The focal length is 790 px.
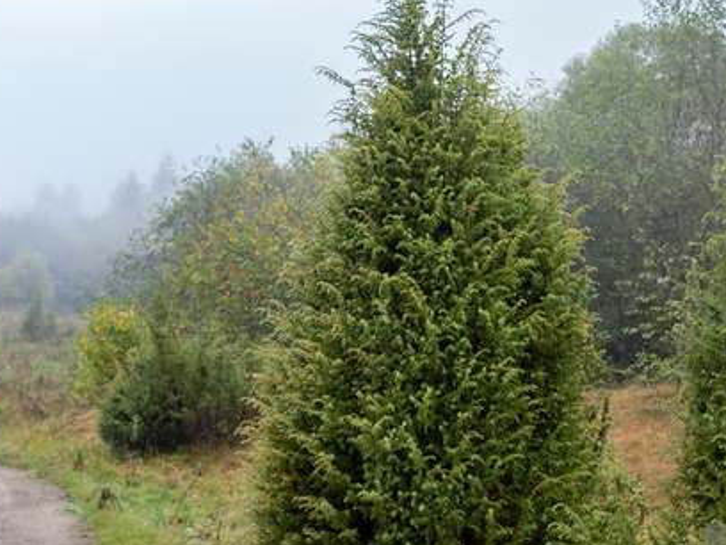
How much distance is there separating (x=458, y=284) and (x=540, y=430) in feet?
3.28

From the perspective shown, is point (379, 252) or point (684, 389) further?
point (379, 252)

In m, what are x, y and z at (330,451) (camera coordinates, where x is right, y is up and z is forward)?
(-0.19, -1.05, 4.64)

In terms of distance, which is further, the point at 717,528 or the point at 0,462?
the point at 0,462

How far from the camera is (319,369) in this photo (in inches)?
188

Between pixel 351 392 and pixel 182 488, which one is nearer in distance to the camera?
pixel 351 392

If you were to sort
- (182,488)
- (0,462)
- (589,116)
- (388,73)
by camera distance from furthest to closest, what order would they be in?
(589,116) > (0,462) > (182,488) > (388,73)

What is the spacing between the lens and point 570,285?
4853 millimetres

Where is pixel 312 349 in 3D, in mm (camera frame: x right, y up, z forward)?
(-309, -481, 4932)

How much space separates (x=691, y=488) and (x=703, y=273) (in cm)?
95

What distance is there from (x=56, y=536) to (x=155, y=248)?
863 inches

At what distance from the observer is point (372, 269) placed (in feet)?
15.6

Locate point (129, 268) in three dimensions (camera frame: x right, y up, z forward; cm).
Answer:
(-874, 14, 3069)

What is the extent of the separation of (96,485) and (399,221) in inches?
435

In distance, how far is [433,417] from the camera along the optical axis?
4438 millimetres

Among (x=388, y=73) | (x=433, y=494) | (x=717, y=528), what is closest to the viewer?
(x=717, y=528)

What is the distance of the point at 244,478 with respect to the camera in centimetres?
534

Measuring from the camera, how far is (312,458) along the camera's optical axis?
4.74m

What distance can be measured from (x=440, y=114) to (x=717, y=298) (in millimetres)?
2341

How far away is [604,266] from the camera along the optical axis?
21761mm

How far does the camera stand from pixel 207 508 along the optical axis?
1191cm

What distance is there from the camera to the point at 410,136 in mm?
5059

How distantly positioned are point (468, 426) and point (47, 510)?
9961 millimetres
